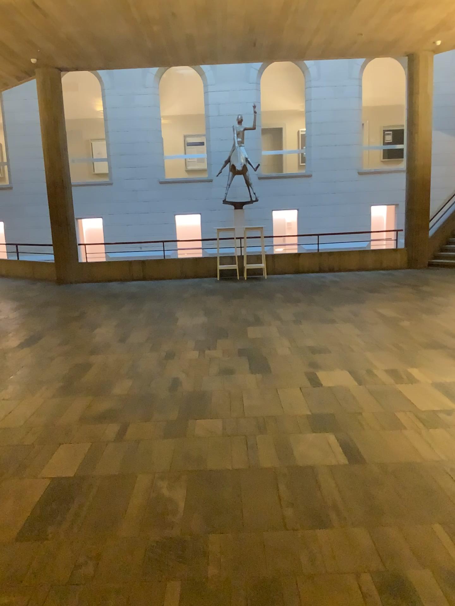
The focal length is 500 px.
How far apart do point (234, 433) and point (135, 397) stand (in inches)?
43.4

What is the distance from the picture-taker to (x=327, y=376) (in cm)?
458

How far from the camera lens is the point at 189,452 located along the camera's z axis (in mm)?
3266

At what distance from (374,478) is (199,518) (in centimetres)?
103

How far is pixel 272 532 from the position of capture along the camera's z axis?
2.43 m

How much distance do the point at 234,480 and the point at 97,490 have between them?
2.56 ft

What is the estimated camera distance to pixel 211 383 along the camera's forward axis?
456cm

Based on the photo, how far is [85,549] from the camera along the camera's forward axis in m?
2.36

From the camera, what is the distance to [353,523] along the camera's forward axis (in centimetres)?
247

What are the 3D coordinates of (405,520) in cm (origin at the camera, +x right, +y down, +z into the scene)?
(88, 111, 247)

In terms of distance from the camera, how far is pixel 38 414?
155 inches

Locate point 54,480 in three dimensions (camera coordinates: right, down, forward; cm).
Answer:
(-101, 109, 296)

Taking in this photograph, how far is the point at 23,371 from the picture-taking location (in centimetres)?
494

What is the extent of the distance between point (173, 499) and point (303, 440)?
103 centimetres

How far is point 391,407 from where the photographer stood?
3842 mm

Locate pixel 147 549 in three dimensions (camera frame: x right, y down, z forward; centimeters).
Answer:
(-37, 118, 234)
